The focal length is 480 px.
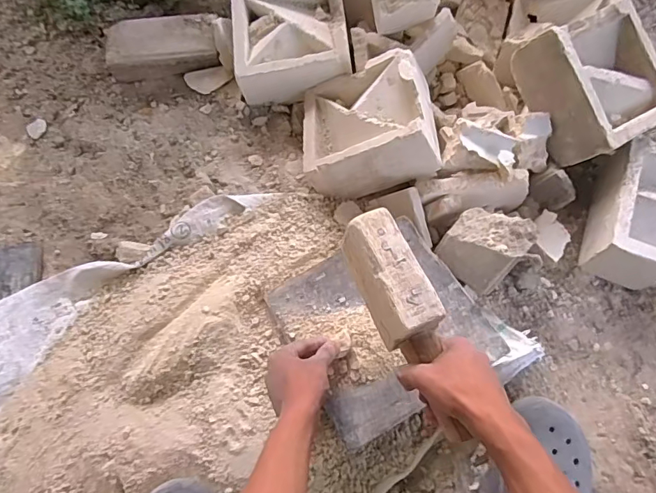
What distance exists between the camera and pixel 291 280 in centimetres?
68.8

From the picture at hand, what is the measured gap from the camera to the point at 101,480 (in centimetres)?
59.3

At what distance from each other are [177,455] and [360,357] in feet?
0.852

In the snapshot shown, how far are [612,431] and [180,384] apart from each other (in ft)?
1.938

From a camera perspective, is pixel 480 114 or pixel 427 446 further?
pixel 480 114

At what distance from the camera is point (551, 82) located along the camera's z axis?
0.712 metres

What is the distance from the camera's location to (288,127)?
2.829 feet

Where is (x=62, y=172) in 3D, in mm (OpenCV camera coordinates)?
(-470, -131, 845)

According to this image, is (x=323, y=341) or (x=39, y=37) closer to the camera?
(x=323, y=341)

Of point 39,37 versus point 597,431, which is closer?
point 597,431

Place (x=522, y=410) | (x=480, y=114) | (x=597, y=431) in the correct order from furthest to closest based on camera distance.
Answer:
(x=480, y=114), (x=597, y=431), (x=522, y=410)

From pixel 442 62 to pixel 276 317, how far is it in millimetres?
589

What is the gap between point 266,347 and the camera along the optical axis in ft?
2.155

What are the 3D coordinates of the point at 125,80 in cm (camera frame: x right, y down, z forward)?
(-39.0, -31.9, 91.8)

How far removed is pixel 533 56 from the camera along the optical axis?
71.6cm

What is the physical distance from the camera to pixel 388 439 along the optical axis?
630mm

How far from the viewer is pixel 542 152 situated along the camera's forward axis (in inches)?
29.42

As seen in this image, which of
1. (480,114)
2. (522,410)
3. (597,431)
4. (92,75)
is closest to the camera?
(522,410)

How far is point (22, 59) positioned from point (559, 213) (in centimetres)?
106.1

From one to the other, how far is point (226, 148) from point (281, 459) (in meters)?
0.578

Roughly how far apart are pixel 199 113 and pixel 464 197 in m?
0.502

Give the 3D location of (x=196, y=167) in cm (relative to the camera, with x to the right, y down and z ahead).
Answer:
(-22.8, -13.7, 82.6)

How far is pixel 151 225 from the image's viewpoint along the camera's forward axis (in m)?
0.799
